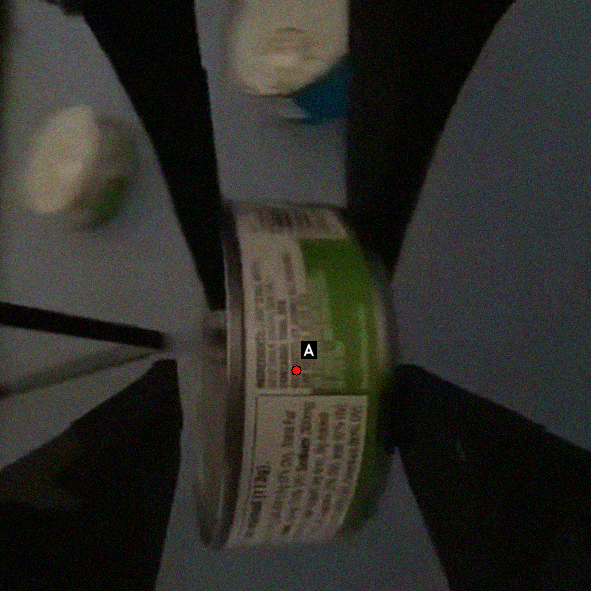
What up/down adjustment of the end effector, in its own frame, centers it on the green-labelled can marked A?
Up 1.0 cm.
